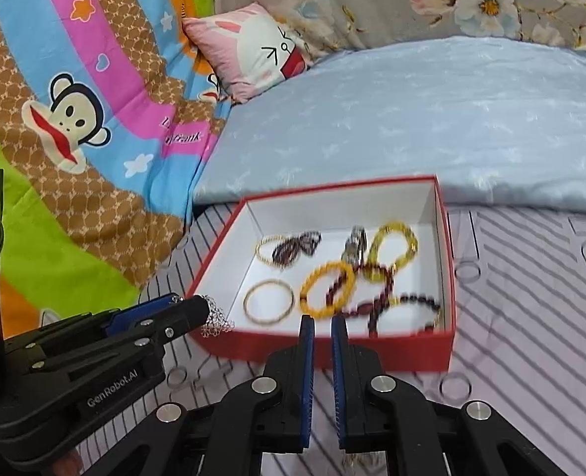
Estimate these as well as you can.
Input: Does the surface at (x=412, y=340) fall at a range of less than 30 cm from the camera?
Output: yes
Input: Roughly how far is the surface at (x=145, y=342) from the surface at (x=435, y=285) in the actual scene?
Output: Roughly 0.247 m.
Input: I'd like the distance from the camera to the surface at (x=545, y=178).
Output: Somewhere near 0.262 m.
